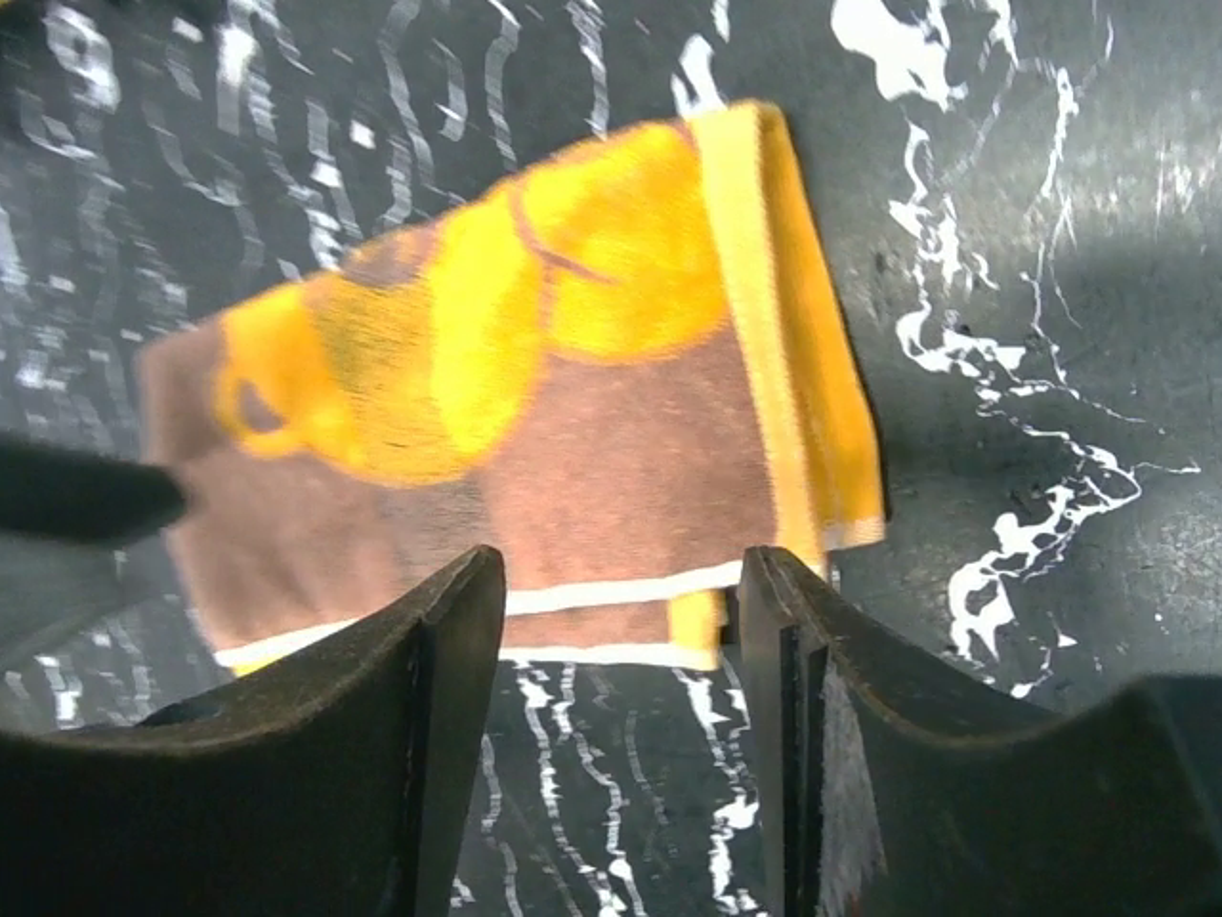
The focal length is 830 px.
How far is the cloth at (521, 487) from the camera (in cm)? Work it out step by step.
Physical size ≈ 14.5 cm
Endpoints: (443, 215), (571, 660)
Size in the image = √((571 − 443)² + (660 − 215)²) = 463 px
Depth = focal length × physical size ÷ size in the image = 830 × 14.5 ÷ 463 = 26.0 cm
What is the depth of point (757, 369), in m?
0.209
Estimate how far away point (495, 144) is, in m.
0.253
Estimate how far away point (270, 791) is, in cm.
6.1
